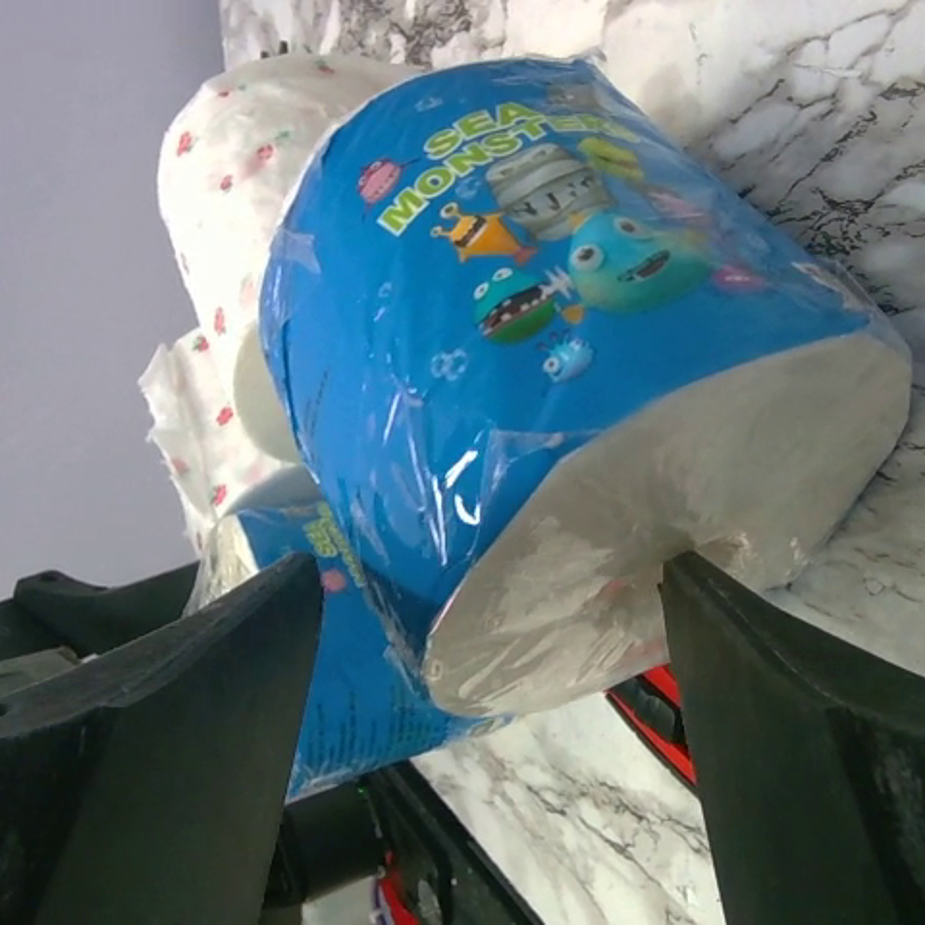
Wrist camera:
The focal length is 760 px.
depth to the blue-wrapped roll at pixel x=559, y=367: 10.9 cm.
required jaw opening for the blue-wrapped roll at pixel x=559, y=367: 9.6 cm.
